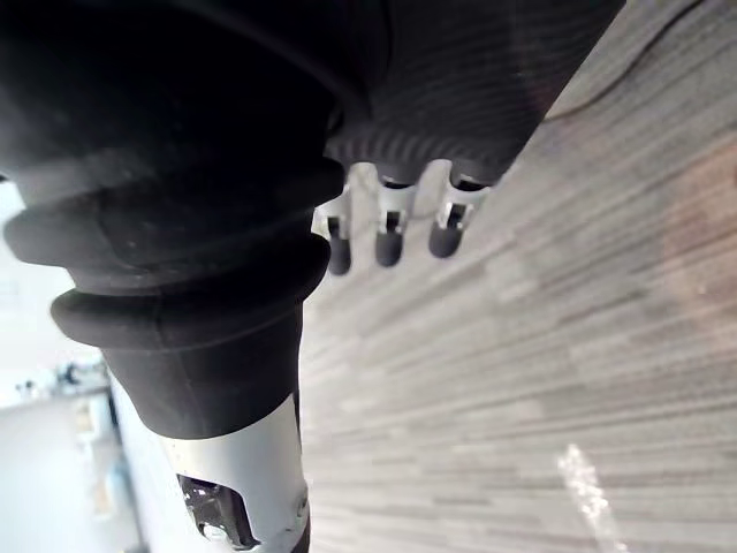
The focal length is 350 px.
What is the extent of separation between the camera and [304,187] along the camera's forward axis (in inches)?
2.51

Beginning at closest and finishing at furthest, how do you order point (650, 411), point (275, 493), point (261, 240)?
1. point (261, 240)
2. point (275, 493)
3. point (650, 411)

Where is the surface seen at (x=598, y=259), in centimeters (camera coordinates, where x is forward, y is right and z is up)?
(48.5, 33.2, 4.2)

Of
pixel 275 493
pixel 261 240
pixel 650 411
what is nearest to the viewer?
pixel 261 240

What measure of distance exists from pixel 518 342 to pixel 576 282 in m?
0.134

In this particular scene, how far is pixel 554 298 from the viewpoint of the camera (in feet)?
1.749

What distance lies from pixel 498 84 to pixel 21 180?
0.091m

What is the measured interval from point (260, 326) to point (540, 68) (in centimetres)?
8.1

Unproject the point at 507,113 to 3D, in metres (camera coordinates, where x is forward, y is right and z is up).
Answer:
(0.089, 0.038, 0.045)

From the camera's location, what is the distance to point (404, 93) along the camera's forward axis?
0.253 feet

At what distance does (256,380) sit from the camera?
81mm

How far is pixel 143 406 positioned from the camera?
0.266ft

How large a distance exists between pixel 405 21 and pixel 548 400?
2.051 ft

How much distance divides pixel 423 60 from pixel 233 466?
0.338 feet

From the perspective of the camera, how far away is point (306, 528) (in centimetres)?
17.1

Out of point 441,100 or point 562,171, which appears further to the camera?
point 562,171

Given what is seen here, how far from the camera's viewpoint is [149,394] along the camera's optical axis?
0.253ft

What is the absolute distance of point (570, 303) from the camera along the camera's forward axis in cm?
51.7

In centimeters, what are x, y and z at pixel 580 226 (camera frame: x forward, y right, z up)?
(49.5, 31.5, 9.0)

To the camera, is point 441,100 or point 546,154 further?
point 546,154

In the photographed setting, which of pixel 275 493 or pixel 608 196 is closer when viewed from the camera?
pixel 275 493

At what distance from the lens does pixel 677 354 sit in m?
0.436
